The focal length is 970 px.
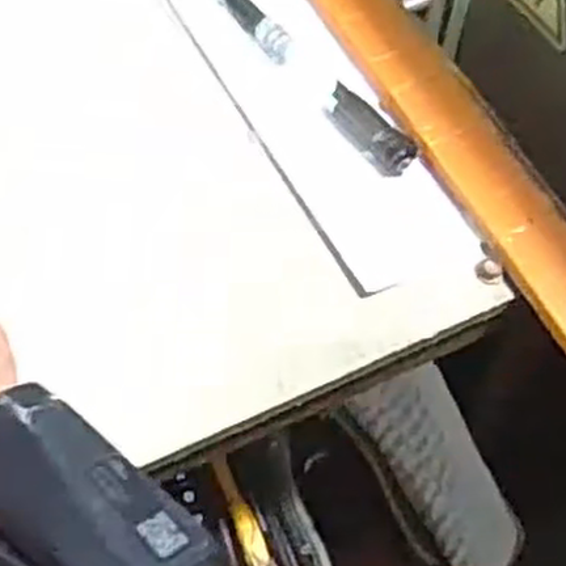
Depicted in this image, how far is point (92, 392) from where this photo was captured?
0.37 m

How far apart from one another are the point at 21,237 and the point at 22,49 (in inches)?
4.08

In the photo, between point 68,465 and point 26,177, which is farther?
point 26,177

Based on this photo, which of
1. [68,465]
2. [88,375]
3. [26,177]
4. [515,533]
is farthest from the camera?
[515,533]

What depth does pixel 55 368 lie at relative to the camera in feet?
1.24

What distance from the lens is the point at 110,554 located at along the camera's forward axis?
24.0cm

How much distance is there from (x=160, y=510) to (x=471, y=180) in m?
0.21

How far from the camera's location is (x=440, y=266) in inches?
15.62

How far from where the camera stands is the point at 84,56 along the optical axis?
45.5 centimetres

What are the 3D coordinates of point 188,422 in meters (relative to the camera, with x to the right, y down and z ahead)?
(-0.035, 0.051, 0.366)

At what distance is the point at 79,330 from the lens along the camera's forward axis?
15.30 inches

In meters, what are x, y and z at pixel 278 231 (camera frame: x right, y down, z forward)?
(-0.002, -0.022, 0.407)

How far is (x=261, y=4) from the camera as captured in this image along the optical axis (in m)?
0.46

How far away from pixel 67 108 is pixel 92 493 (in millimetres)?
240

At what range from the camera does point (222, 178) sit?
1.390 feet

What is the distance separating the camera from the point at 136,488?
0.835 feet

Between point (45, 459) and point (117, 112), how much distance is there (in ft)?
0.74

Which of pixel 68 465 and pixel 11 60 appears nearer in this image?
pixel 68 465

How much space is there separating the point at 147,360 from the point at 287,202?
90 millimetres

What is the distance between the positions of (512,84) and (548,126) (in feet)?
0.10

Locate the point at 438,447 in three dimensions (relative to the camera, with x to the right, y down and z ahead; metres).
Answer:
(0.090, 0.094, 0.572)

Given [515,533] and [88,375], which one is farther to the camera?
[515,533]

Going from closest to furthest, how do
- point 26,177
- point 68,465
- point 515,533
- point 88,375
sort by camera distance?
point 68,465, point 88,375, point 26,177, point 515,533
